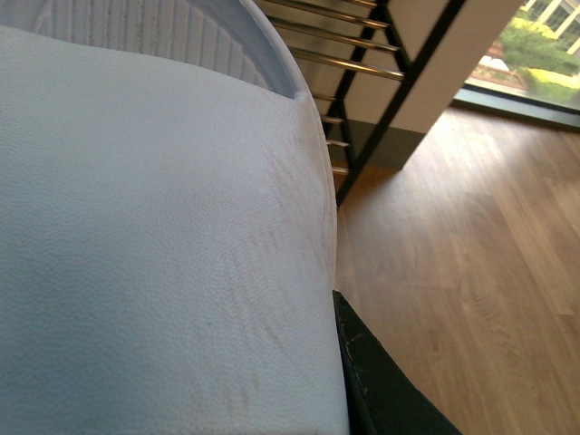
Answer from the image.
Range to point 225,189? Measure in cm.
6.6 cm.
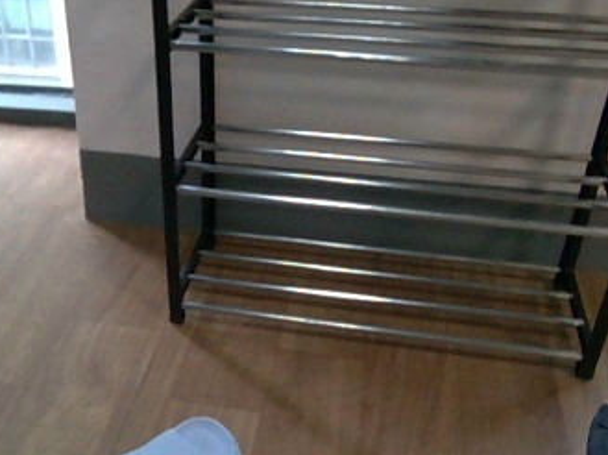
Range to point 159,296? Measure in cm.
101.7 cm.
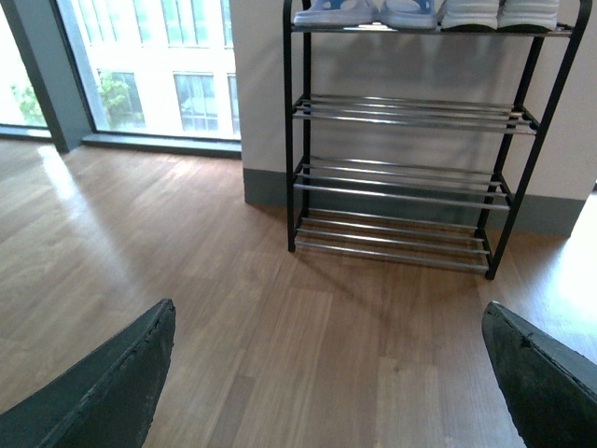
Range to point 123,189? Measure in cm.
132.1 cm.
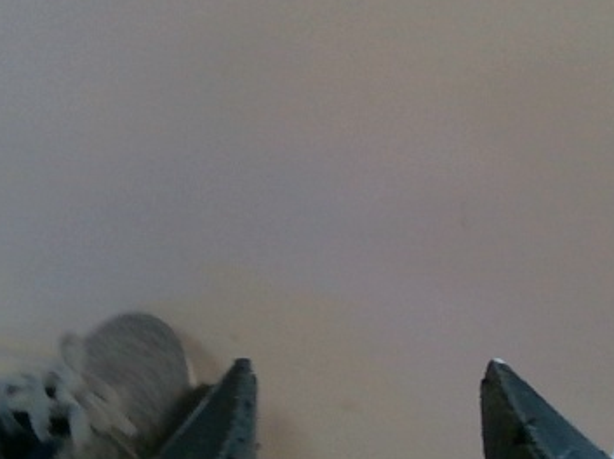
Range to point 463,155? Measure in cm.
34.5 cm.
